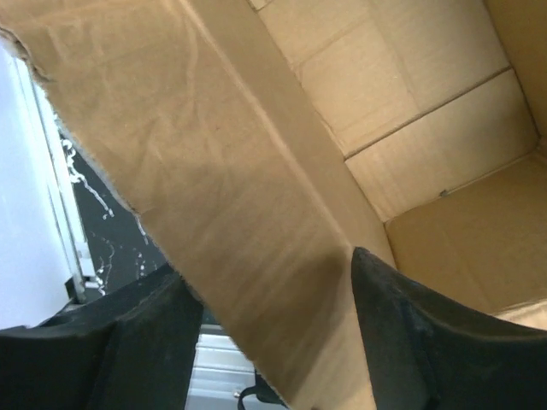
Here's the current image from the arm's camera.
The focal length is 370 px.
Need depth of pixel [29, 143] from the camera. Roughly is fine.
About 33 centimeters
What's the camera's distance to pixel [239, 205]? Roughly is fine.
About 11 centimeters
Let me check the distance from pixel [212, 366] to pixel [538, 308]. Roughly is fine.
About 32 centimeters
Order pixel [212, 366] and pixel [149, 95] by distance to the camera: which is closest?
Pixel [149, 95]
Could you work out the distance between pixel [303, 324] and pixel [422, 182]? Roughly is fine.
About 19 centimeters
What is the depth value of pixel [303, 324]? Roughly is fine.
About 12 centimeters
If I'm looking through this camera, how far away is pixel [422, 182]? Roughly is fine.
About 27 centimeters
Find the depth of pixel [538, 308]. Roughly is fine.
About 16 centimeters
